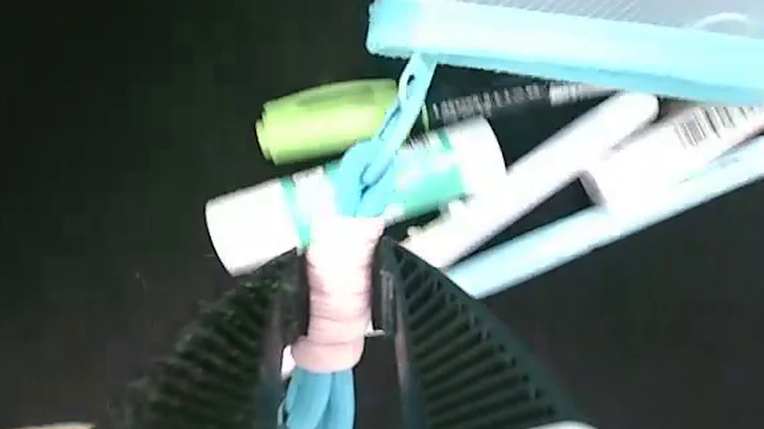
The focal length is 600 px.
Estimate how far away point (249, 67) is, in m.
0.171
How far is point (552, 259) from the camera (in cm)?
18.7
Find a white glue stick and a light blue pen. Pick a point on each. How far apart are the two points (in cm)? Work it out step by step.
White glue stick: pixel (671, 151), depth ≈ 18.4 cm
Light blue pen: pixel (591, 229), depth ≈ 18.5 cm
Gap in the image plane ≈ 3.3 cm
Depth gap = 18.5 - 18.4 = 0.1 cm
Straight-line distance = sqrt(gap in the image plane^2 + depth gap^2) = sqrt(3.3^2 + 0.1^2) = 3.3 cm
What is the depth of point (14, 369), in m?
0.190
